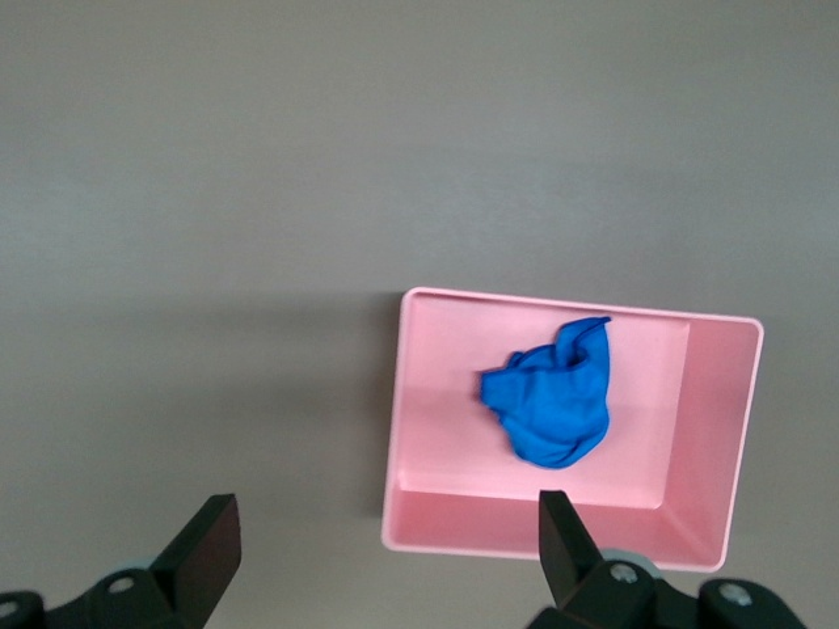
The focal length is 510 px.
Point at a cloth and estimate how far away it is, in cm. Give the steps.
Location: (546, 399)
Opposite edges: (539, 347), (593, 445)
Apparent size = √((593 - 539)² + (445 - 347)²) = 112 px
Physical size ≈ 11.3 cm
Distance = focal length · physical size / apparent size = 510 · 11.3 / 112 = 51.5 cm
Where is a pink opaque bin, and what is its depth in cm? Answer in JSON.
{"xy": [650, 492], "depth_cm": 56.8}
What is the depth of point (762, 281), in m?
0.54
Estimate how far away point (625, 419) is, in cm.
55.8
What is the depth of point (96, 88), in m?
0.51
